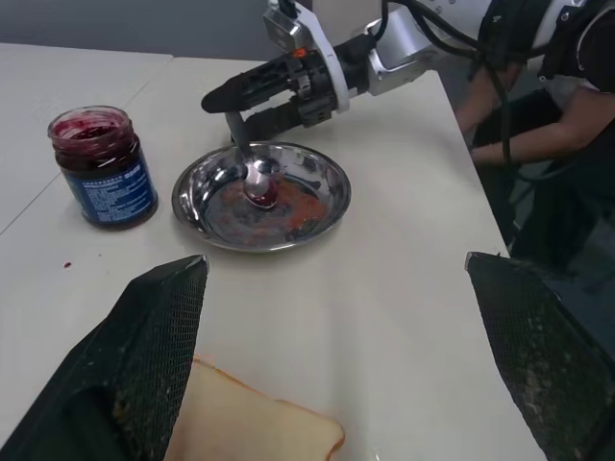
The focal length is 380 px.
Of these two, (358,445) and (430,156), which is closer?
(358,445)

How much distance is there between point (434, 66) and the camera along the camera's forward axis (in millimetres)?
336

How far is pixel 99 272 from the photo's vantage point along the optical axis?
26.6 cm

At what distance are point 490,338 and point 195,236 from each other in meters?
0.242

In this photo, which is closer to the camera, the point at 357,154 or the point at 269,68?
the point at 269,68

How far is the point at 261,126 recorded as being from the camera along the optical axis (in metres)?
0.347

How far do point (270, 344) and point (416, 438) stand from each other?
0.094 meters

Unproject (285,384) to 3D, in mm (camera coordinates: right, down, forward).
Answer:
(-11, 83, 209)

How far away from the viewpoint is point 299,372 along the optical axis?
21.5 cm

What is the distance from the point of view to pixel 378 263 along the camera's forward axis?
0.906 ft

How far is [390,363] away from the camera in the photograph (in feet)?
0.722

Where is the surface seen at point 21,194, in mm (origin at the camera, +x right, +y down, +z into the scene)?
(-247, -36, 324)

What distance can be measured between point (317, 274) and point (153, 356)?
0.204 m

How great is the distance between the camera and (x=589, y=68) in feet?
0.908

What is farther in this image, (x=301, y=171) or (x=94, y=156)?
(x=301, y=171)

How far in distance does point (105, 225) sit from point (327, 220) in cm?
16.9

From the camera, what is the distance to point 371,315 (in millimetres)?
243

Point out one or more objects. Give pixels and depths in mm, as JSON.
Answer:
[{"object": "jam", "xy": [92, 136], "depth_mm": 262}]
